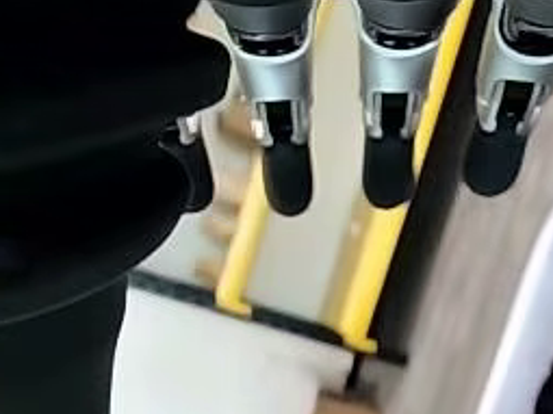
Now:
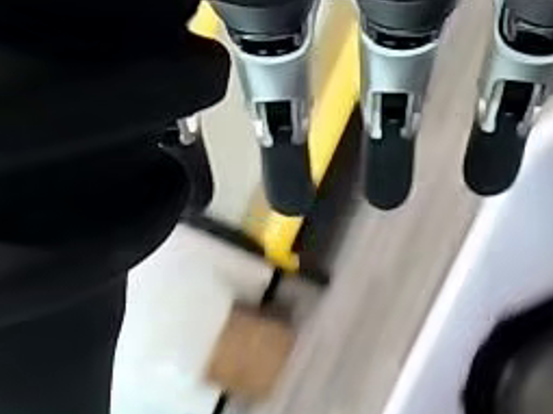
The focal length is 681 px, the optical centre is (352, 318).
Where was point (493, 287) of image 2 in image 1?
[547, 333]
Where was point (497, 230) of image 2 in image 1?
[543, 284]
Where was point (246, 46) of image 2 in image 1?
on the gripper
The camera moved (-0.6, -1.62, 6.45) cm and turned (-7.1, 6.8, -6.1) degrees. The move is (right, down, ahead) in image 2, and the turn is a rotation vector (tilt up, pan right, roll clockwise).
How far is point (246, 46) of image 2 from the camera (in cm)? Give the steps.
Same point in image 1: it moves with the camera, so can't triangulate
Depth by eye: about 14.3 cm
